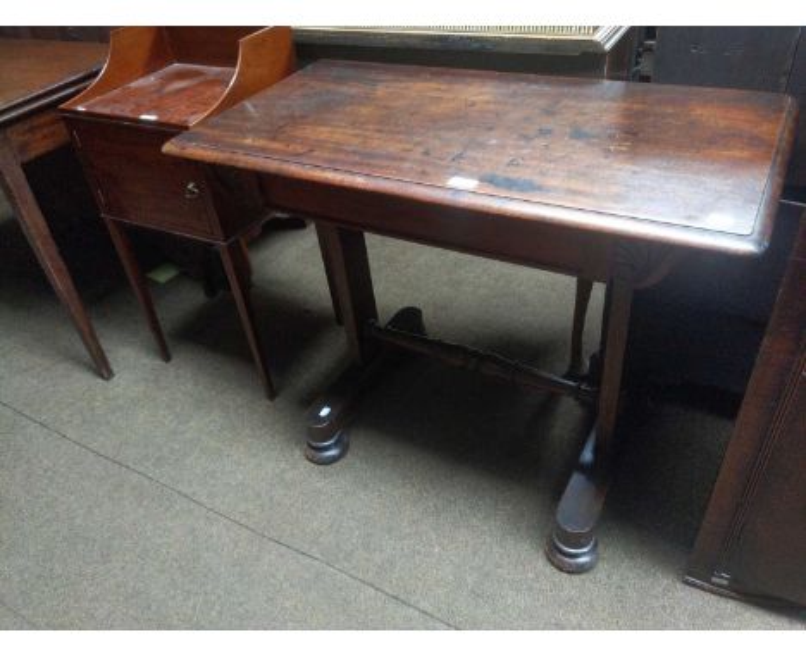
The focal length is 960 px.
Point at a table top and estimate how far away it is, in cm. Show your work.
Pixel: (522, 148)
Edge pixels: (176, 138), (781, 169)
Apparent span = √((781 − 176)² + (169 − 138)²) = 606 px
Real span ≈ 97.5 cm
Depth = focal length × real span / apparent span = 960 × 97.5 / 606 = 154.5 cm
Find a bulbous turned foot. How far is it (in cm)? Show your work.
Pixel: (572, 555)
Edge pixels: (546, 552), (598, 558)
Apparent span = √((598 − 546)² + (558 − 552)²) = 52 px
Real span ≈ 9.7 cm
Depth = focal length × real span / apparent span = 960 × 9.7 / 52 = 179.1 cm
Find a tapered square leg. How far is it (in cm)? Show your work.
Pixel: (245, 305)
Edge pixels: (229, 243), (269, 398)
Apparent span = √((269 − 229)² + (398 − 243)²) = 160 px
Real span ≈ 34.1 cm
Depth = focal length × real span / apparent span = 960 × 34.1 / 160 = 204.6 cm
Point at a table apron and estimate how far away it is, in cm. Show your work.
Pixel: (448, 228)
Edge pixels: (262, 186), (610, 259)
Apparent span = √((610 − 262)² + (259 − 186)²) = 356 px
Real span ≈ 60.1 cm
Depth = focal length × real span / apparent span = 960 × 60.1 / 356 = 162.1 cm
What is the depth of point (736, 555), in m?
1.655
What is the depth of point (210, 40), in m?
2.130
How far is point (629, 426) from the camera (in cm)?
204.5
